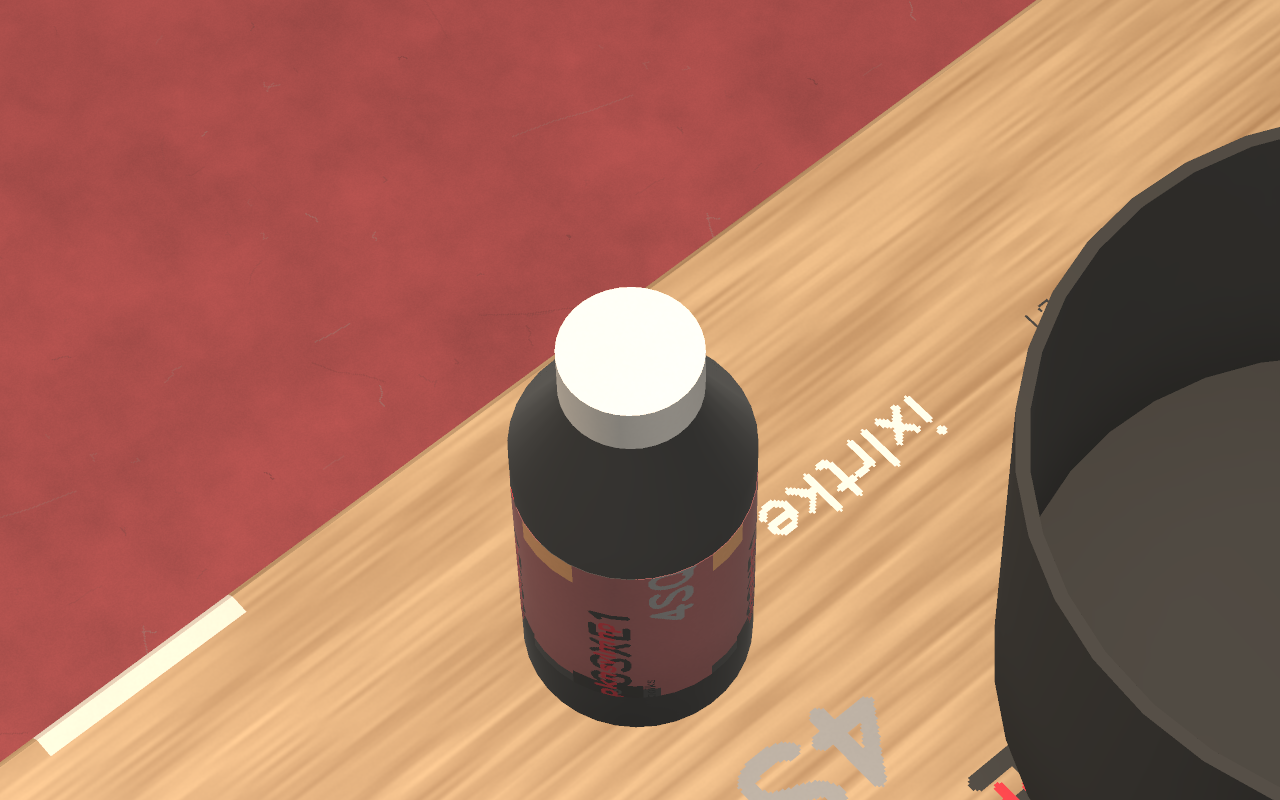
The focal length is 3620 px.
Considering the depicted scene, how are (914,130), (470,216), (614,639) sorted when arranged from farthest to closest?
(470,216), (914,130), (614,639)

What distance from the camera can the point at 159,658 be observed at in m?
0.815

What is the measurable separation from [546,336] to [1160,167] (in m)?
0.881

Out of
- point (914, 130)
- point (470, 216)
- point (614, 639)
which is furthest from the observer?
point (470, 216)

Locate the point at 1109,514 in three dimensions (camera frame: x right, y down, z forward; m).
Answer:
(0.107, 0.026, 0.826)

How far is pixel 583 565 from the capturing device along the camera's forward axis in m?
0.744

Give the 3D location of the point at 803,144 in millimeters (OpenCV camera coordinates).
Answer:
(81, -127, 1799)

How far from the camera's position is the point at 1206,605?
0.814 m

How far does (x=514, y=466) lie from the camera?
0.744 metres

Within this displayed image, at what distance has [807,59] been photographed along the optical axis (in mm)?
1826

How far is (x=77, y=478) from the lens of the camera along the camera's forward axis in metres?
1.707

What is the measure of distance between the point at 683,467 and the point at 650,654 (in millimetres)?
62

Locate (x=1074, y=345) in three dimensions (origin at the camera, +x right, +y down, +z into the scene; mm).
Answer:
(93, -12, 776)

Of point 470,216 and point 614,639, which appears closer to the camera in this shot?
point 614,639

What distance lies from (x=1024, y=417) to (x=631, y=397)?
8.3cm

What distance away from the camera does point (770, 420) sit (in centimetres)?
84.5

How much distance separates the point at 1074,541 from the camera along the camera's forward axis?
0.823 meters

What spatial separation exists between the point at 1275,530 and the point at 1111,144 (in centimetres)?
11.4

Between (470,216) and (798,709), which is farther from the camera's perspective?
(470,216)

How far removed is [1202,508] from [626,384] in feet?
0.577

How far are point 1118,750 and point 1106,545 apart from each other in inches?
4.19

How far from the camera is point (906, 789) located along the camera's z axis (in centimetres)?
79.6
